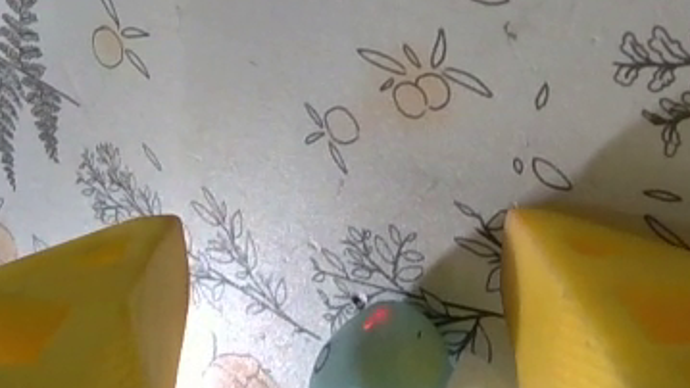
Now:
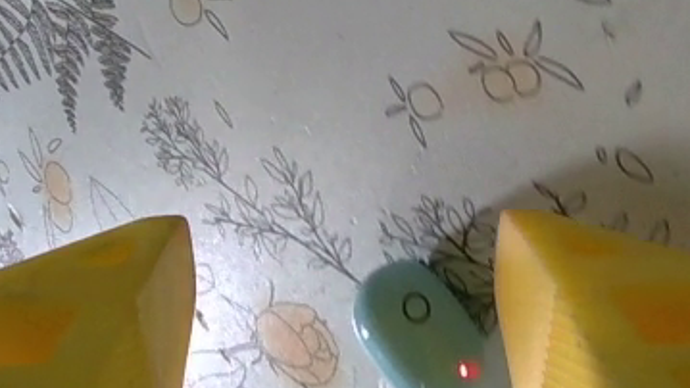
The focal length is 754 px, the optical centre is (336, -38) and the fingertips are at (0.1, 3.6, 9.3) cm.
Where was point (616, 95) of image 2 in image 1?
[525, 100]
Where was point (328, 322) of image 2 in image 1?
[272, 371]
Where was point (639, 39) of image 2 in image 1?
[541, 38]
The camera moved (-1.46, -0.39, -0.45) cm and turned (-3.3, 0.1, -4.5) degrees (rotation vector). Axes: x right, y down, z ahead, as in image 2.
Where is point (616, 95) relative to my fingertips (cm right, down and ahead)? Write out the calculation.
Match in image 1: (525, 100)
Lens distortion: small
Without the rotation = (525, 100) rotated by (3.3, -0.1, 4.5) degrees = (512, 70)
Disparity in x = 512 - 616 = -104 px
Pixels from centre = 512 - 336 = 176 px
Depth = (focal length × move right - pixels from centre × move ahead) / disparity = (754 × (-1.46) - 176 × (-0.45)) / (-104) = (-1100.84 - (-79.2)) / (-104) = -1021.64 / (-104) = 9.8 cm
Right of the camera = (x - centre x) × depth / focal length = (616 - 336) × 9.8 / 754 = 3.6 cm
Down from the camera = (y - centre y) × depth / focal length = (95 - (-38)) × 9.8 / 754 = 1.7 cm
Offset = (right, down, depth) - fingertips = (3.6, 1.7, 9.8) - (0.1, 3.6, 9.3) = (3.5, -1.9, 0.5) cm
Between the fingers? maybe
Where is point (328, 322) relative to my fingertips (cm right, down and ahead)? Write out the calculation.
Match in image 1: (272, 371)
Lens distortion: small
Without the rotation = (272, 371) rotated by (3.3, -0.1, 4.5) degrees = (243, 310)
Disparity in x = 243 - 328 = -85 px
Pixels from centre = 243 - 336 = -93 px
Depth = (focal length × move right - pixels from centre × move ahead) / disparity = (754 × (-1.46) - (-93) × (-0.45)) / (-85) = (-1100.84 - 41.85) / (-85) = -1142.69 / (-85) = 13.4 cm
Right of the camera = (x - centre x) × depth / focal length = (328 - 336) × 13.4 / 754 = -0.1 cm
Down from the camera = (y - centre y) × depth / focal length = (322 - (-38)) × 13.4 / 754 = 6.4 cm
Offset = (right, down, depth) - fingertips = (-0.1, 6.4, 13.4) - (0.1, 3.6, 9.3) = (-0.2, 2.8, 4.1) cm
Between the fingers? no
